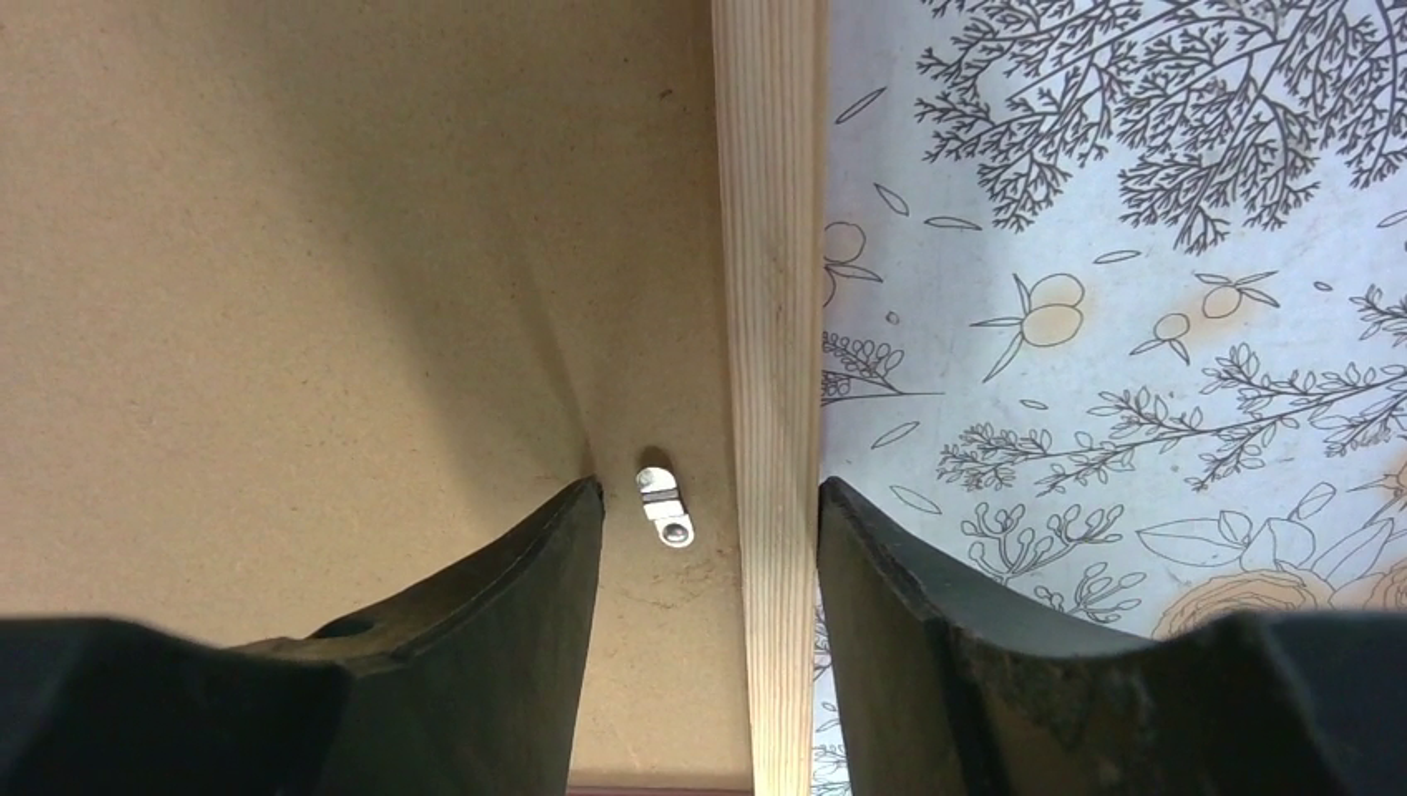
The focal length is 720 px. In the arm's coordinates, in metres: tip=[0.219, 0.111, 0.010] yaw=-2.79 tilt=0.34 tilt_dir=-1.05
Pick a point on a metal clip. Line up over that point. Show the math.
Metal clip: at (657, 481)
Spot straight below the gripper: (706, 489)
Error right in the image ≈ -0.011 m
Error up in the image ≈ 0.003 m
Image right, in the arm's axes = (cos(yaw), sin(yaw)) = (cos(-2.79), sin(-2.79)) = (-0.939, -0.344)
Image up, in the arm's axes = (-sin(yaw), cos(yaw)) = (0.344, -0.939)
Move = error right × image right + error up × image up = -0.011 × (-0.939, -0.344) + 0.003 × (0.344, -0.939) = (0.011, 0.001) m
New position = tip + move = (0.219, 0.111) + (0.011, 0.001) = (0.230, 0.112) m
Length of the move = √(0.011² + 0.001²) = 0.011 m
Already lined up (within 0.02 m)? 0.011 < 0.02, so yes
